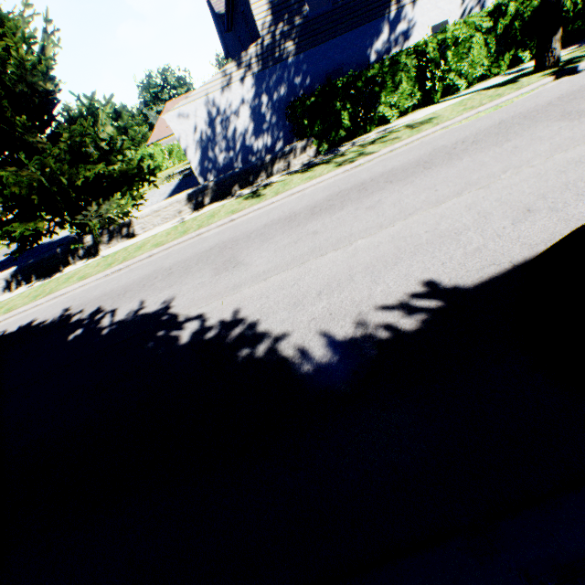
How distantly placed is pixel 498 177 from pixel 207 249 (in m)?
6.46

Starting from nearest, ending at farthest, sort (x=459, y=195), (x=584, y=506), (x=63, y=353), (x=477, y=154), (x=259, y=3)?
1. (x=584, y=506)
2. (x=459, y=195)
3. (x=63, y=353)
4. (x=477, y=154)
5. (x=259, y=3)

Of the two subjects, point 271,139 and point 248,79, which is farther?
point 271,139

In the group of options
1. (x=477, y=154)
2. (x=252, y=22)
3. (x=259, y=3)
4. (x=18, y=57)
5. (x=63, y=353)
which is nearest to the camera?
(x=63, y=353)

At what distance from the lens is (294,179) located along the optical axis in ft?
32.1

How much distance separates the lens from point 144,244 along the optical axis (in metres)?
10.0

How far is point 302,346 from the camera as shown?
11.8 ft

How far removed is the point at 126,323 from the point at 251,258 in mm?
2830

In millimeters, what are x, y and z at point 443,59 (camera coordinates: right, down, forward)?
(6000, -9227, 11602)

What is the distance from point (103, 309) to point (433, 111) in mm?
12201

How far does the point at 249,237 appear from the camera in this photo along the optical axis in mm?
7297

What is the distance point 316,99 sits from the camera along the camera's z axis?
1042 cm

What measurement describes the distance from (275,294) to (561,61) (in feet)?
42.3

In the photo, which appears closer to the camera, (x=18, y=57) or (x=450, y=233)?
(x=450, y=233)

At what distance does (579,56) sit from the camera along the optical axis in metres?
9.37

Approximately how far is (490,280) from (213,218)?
320 inches

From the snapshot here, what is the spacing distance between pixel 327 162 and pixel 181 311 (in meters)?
7.47

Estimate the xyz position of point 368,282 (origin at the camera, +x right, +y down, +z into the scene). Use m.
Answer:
(1.08, -0.14, 4.12)

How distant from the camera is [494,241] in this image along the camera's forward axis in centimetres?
386

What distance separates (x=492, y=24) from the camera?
11.3 m

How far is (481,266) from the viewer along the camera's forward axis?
11.8 ft

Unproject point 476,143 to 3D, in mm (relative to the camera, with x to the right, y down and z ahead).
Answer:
(4305, -3471, 6836)

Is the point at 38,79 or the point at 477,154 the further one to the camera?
the point at 38,79
